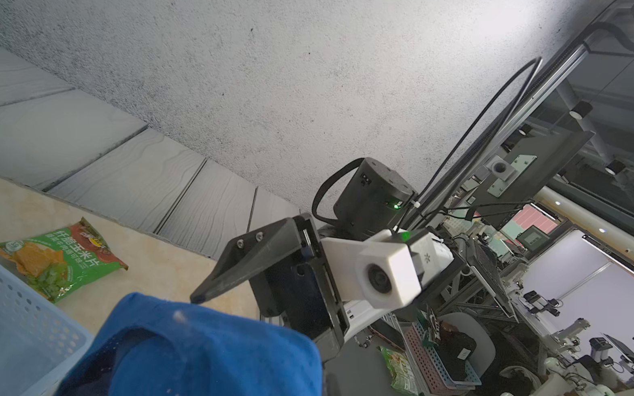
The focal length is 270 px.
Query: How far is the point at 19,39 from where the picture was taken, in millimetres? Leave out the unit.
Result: 464
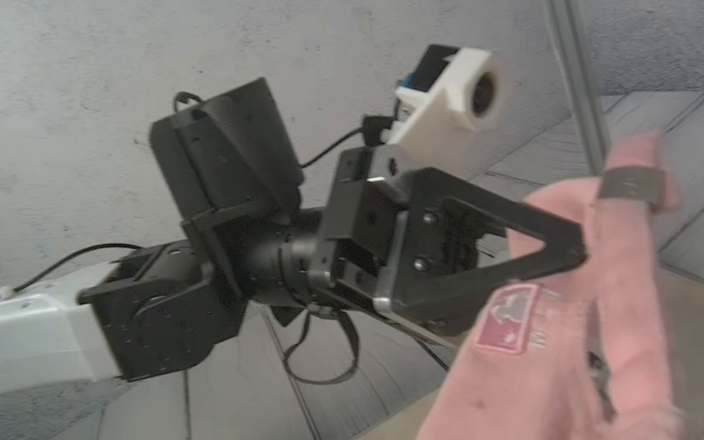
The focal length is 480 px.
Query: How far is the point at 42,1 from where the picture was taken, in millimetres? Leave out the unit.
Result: 546
